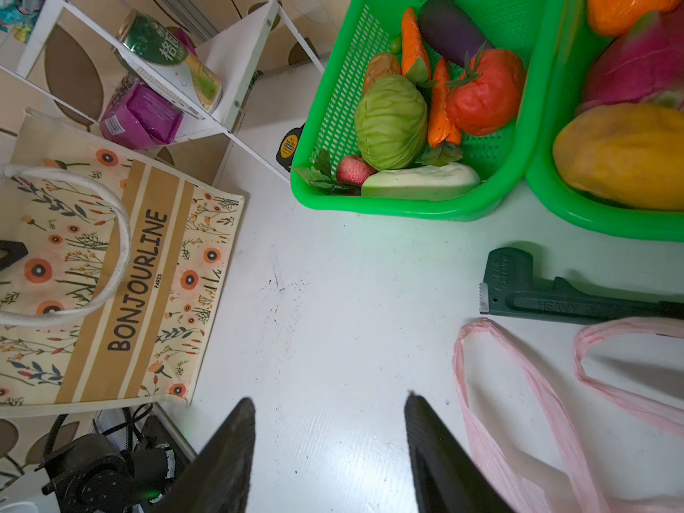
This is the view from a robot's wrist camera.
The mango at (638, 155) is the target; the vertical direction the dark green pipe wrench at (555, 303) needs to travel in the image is up.
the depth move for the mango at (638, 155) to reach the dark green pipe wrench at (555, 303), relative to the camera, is farther
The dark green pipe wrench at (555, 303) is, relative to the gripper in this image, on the right.
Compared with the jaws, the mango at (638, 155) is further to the right in the image.
